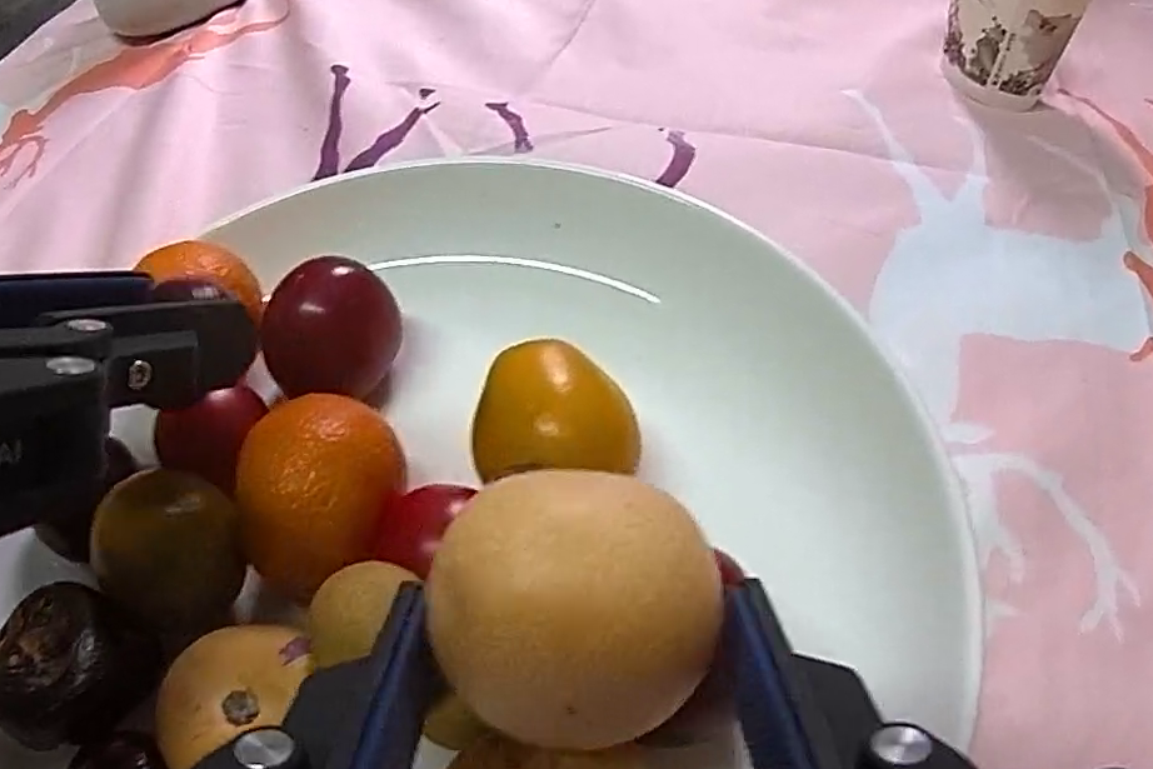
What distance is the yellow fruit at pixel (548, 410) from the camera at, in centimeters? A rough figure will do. 16 cm
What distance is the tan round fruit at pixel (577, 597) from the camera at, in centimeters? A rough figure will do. 9 cm
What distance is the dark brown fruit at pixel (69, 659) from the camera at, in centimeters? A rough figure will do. 14 cm
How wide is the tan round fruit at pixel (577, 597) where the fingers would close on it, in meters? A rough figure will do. 0.04 m
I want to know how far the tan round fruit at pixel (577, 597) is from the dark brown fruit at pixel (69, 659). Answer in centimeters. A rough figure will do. 13 cm
